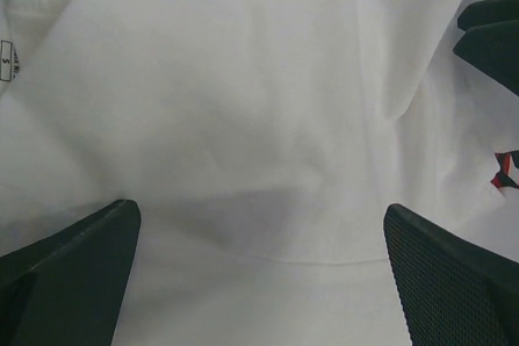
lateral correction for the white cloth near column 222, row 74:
Left by 1.2 centimetres.
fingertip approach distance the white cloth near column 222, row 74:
3.9 centimetres.
